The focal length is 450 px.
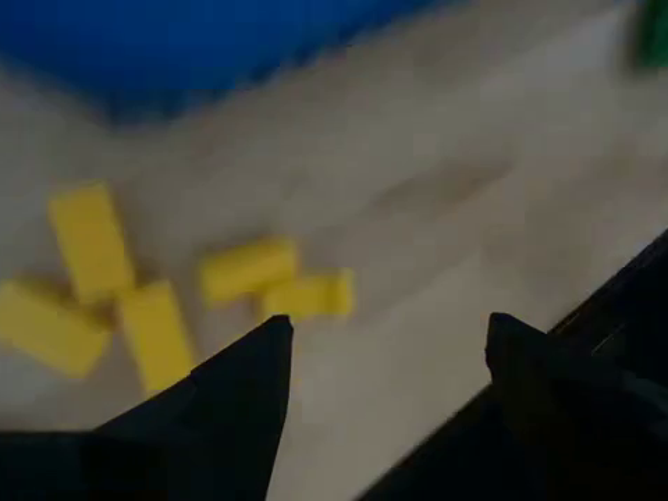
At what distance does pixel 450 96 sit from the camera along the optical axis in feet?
1.189

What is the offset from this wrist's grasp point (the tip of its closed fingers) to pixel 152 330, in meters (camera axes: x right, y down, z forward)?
(-0.114, 0.024, 0.142)

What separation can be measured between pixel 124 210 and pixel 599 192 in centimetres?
42.5

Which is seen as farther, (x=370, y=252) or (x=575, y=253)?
(x=575, y=253)

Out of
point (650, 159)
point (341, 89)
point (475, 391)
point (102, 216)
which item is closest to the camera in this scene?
point (102, 216)

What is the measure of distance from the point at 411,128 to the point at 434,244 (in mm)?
93

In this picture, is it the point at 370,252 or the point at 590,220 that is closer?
the point at 370,252

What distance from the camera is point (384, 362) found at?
1.149 feet

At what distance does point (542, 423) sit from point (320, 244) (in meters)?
0.252

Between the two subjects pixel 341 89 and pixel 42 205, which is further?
pixel 341 89

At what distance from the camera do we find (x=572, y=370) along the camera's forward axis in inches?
2.86

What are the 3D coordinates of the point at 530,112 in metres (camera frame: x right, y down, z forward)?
(0.177, -0.124, 0.397)

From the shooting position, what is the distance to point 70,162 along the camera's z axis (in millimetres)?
260

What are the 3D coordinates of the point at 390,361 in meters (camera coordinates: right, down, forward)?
(0.045, 0.087, 0.352)

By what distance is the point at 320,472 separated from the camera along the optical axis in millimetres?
334

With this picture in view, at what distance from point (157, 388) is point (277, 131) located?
178 mm

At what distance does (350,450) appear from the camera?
343 mm

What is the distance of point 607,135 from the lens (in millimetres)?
438

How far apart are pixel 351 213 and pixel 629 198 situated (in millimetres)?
323

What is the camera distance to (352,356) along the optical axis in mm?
339

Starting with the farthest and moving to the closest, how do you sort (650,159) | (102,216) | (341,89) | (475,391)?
(650,159), (475,391), (341,89), (102,216)

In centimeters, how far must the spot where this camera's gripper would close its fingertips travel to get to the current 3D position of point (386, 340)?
24.7

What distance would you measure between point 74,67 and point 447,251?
28.1cm

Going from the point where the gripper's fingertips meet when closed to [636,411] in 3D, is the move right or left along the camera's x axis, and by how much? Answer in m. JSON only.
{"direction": "right", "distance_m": 0.027}

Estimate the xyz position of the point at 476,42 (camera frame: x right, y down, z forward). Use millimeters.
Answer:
(118, -172, 369)

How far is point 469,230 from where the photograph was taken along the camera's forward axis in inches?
14.83

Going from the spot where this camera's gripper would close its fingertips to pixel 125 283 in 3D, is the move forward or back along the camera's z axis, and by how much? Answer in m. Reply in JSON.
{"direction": "forward", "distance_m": 0.139}
